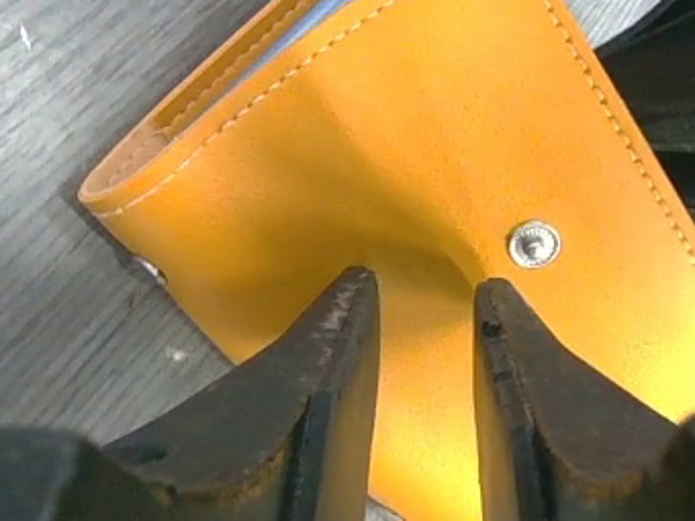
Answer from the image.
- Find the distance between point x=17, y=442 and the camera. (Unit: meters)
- 0.036 meters.
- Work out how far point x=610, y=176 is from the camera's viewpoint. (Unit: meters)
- 0.142 meters.
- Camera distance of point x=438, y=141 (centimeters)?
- 13.8 centimeters.
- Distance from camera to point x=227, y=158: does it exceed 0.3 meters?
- Nope.
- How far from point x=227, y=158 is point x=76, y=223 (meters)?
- 0.026 meters.
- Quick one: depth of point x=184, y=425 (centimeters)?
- 8.5 centimeters.
